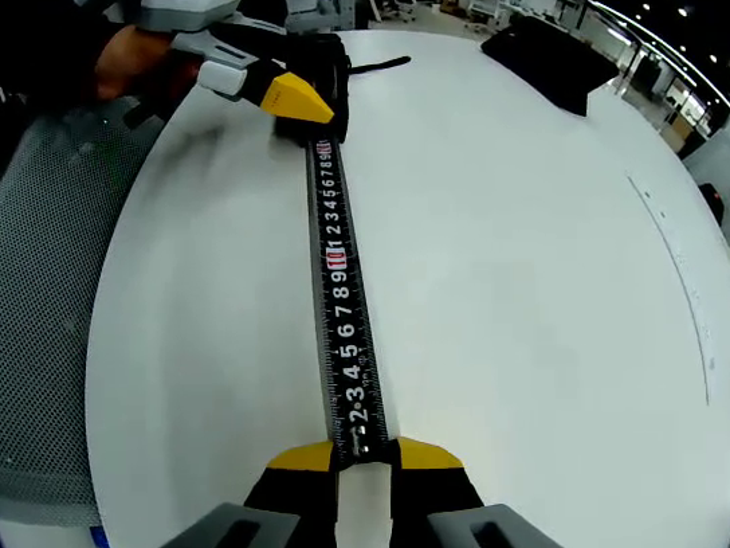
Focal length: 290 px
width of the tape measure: 23 mm
